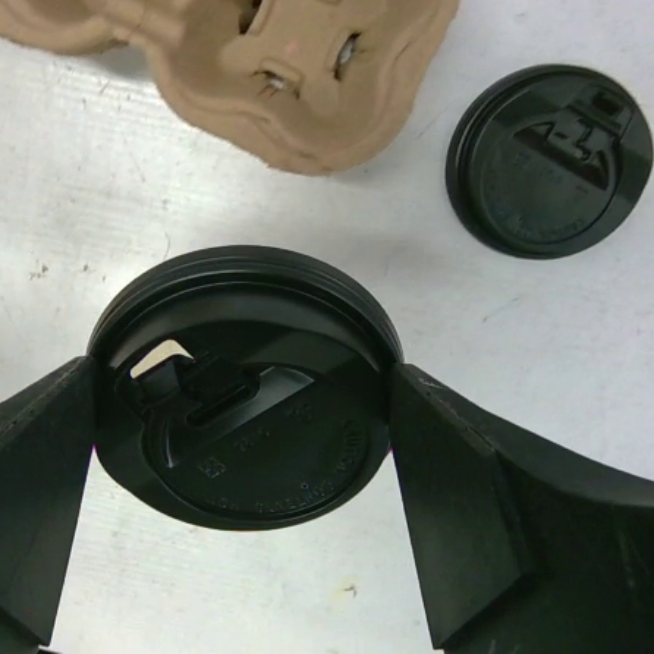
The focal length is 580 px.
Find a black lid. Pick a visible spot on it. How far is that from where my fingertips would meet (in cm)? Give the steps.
Where the fingertips would meet: pixel (242, 372), depth ≈ 14.9 cm
Black lid: pixel (552, 154), depth ≈ 26.0 cm
Ahead = object depth - fingertip depth = 26.0 - 14.9 = 11.1 cm
Right of the fingertips ≈ 13.8 cm
Down from the fingertips ≈ -8.5 cm
Total distance = √(ahead² + right² + down²) = √(11.1² + 13.8² + (-8.5)²) = 19.6 cm
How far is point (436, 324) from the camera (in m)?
0.30
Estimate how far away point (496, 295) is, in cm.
29.4
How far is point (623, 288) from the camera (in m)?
0.29
